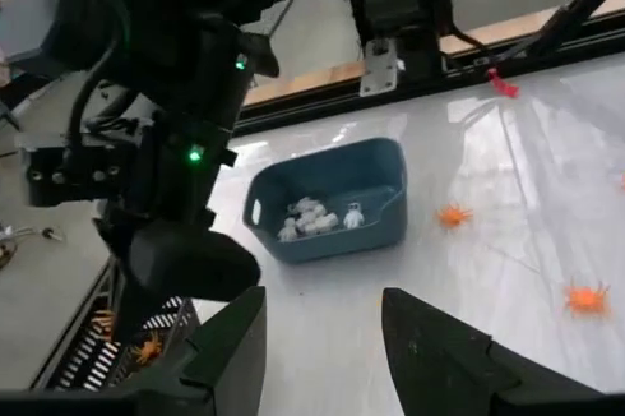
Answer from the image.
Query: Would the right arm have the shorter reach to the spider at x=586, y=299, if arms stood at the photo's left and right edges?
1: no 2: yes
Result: 2: yes
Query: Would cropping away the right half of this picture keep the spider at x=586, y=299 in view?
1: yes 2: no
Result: 2: no
